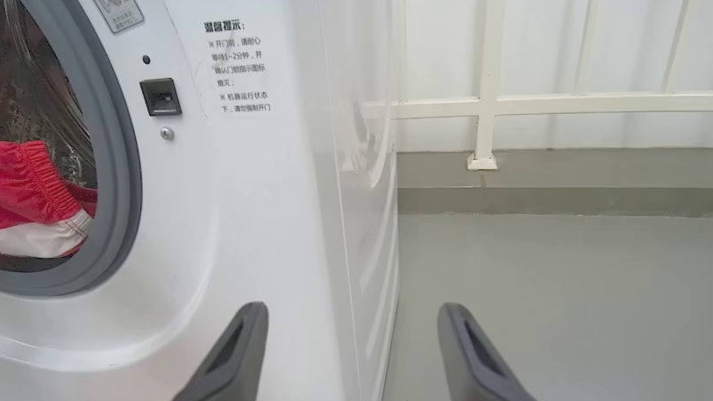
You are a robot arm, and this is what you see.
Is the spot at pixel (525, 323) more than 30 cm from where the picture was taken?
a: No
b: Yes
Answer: b
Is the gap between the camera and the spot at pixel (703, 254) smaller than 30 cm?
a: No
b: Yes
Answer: a
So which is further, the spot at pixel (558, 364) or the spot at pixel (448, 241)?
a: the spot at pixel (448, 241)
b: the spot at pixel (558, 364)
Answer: a
